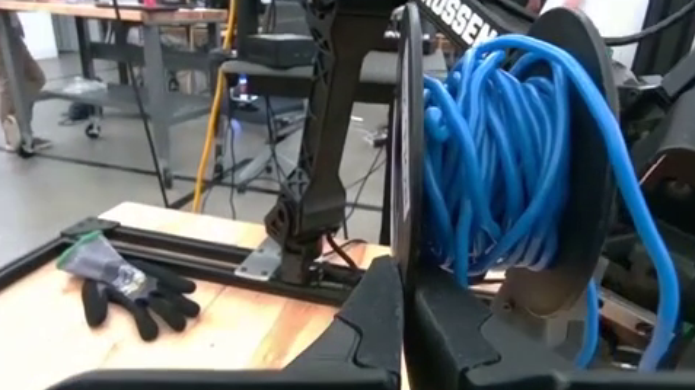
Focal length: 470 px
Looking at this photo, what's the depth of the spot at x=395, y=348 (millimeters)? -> 64 mm.
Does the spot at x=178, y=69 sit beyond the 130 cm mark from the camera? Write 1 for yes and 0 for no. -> 1
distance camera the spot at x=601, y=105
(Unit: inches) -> 3.9 in.
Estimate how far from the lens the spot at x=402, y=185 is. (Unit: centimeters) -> 9.9 cm.
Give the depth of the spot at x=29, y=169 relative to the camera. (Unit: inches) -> 115.4 in.
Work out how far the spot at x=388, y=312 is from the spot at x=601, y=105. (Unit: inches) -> 2.6 in.
